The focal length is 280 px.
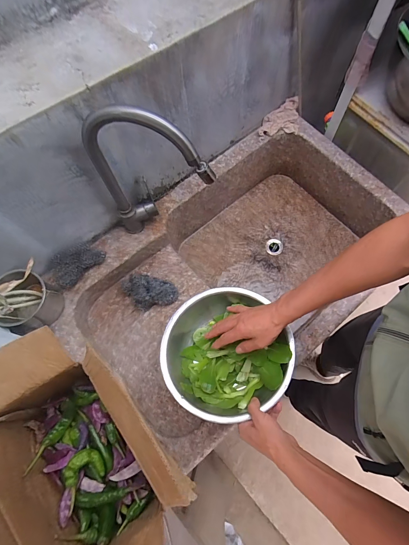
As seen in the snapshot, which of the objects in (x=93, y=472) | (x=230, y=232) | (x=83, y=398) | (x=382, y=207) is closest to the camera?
(x=93, y=472)

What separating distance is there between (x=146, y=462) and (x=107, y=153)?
0.539m

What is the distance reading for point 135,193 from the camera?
0.723 metres

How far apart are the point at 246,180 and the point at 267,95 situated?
0.234 metres

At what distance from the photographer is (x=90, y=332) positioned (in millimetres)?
717

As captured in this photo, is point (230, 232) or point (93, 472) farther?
point (230, 232)

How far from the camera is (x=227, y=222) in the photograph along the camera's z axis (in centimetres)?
93.9

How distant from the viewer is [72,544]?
432 mm

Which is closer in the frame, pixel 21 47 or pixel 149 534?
pixel 149 534

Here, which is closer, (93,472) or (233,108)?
(93,472)

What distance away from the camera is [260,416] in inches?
18.41

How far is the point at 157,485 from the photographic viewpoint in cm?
38.4

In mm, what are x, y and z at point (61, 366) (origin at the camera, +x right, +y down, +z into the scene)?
(-211, 145, 453)

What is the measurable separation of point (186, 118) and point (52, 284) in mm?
488

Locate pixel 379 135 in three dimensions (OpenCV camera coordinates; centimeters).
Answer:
(46.9, -36.2, 71.9)

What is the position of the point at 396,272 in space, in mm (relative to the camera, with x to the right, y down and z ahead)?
(265, 0, 359)

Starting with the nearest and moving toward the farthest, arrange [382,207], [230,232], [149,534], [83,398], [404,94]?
[149,534] < [83,398] < [404,94] < [382,207] < [230,232]

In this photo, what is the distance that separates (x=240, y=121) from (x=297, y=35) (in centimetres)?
21.7

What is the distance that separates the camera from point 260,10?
1.847 ft

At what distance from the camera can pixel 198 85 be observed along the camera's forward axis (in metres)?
0.603

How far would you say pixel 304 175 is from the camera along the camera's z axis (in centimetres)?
90.8

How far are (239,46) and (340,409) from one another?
82.7cm

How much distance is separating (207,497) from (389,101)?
3.967 ft
